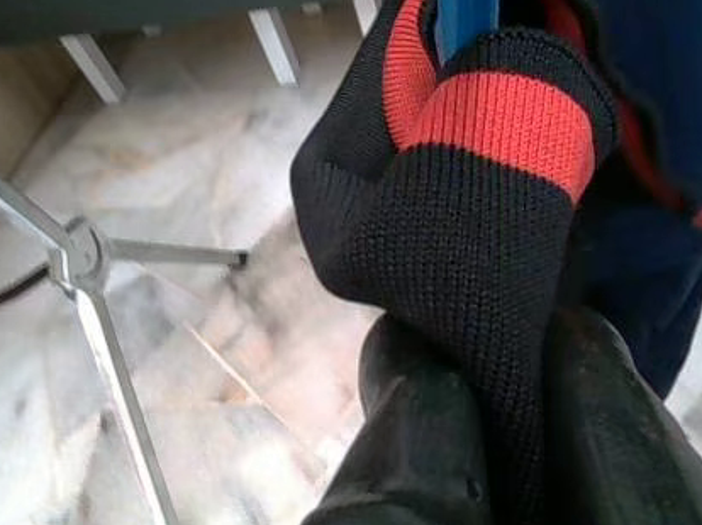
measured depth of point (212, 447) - 88 centimeters
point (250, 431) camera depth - 88 centimeters
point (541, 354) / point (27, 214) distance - 69 centimeters
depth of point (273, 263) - 107 centimeters
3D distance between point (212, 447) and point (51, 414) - 28 centimeters
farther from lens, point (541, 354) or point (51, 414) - point (51, 414)
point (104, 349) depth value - 73 centimeters
